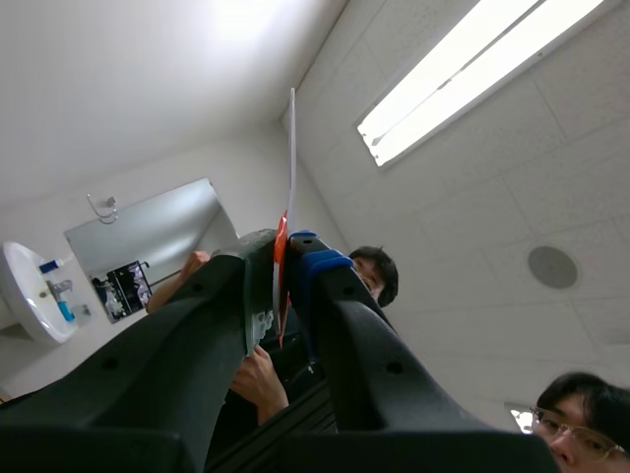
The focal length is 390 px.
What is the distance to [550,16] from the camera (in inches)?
47.27

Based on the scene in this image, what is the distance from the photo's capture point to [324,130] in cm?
250.1

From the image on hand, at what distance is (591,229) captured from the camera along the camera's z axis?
1.414 meters

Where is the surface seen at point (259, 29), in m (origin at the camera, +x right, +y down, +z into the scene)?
(-0.285, -0.945, 1.761)

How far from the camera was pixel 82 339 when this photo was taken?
2.180 m

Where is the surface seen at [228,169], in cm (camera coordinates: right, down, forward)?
(-64.6, -45.0, 269.8)

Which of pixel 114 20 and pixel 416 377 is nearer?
pixel 416 377

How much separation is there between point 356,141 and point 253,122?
2.683 feet

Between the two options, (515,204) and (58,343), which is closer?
(515,204)

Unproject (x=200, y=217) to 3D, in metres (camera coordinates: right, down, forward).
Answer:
(-0.895, -0.126, 2.854)

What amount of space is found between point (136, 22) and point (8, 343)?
1795mm

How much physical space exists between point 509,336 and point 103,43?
2250 mm

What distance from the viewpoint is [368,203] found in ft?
8.116

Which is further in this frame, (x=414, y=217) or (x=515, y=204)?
(x=414, y=217)

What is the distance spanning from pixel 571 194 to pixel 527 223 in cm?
23.5

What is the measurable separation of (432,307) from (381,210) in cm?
69.5

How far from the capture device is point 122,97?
1.739 m

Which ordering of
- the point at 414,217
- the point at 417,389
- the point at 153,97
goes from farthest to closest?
the point at 414,217 > the point at 153,97 > the point at 417,389

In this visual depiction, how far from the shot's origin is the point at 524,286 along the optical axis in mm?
1785

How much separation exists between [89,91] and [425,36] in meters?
1.432

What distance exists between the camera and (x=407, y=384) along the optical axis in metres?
0.062

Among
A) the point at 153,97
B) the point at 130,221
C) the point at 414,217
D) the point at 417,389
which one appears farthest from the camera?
the point at 130,221

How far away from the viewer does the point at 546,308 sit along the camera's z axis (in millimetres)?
1732
